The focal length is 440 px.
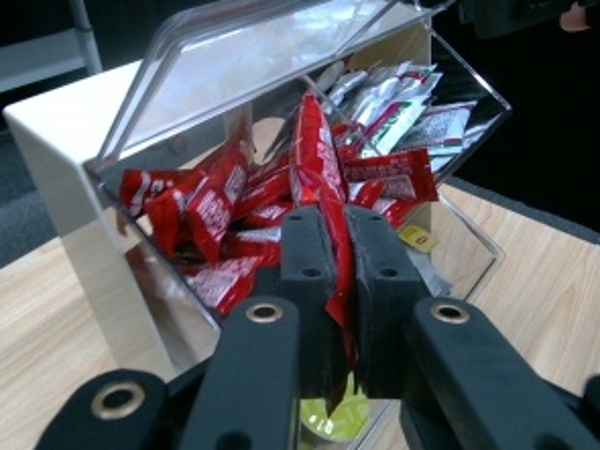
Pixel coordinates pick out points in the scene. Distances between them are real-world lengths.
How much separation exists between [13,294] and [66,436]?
0.44m

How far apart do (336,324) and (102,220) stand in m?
0.12

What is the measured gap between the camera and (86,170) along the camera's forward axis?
0.509 ft

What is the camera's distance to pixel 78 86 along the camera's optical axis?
0.20 meters

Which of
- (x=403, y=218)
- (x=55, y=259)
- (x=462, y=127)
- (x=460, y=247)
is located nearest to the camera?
(x=403, y=218)

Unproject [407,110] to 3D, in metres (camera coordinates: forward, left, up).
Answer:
(0.260, -0.063, 0.067)

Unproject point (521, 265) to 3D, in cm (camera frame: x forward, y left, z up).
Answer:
(47.3, -23.4, -4.3)

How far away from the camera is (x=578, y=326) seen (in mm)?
417

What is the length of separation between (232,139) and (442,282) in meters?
0.22

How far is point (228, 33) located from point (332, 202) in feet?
0.18

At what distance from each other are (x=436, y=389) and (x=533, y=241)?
1.653ft

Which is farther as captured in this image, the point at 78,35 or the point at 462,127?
the point at 78,35

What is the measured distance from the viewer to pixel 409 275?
7.7cm

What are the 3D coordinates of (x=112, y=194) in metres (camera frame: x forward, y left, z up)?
(0.162, 0.070, 0.011)

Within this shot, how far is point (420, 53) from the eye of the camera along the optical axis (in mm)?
319

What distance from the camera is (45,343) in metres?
0.38

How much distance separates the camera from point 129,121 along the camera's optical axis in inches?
5.15

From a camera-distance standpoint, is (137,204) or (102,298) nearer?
(137,204)

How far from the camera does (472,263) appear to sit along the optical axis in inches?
14.54

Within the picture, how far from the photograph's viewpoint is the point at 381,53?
32.0 centimetres

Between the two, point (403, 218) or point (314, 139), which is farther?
point (403, 218)

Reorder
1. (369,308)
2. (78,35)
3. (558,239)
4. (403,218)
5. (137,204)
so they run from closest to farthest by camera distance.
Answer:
(369,308) → (137,204) → (403,218) → (558,239) → (78,35)

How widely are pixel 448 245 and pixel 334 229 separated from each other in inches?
11.96
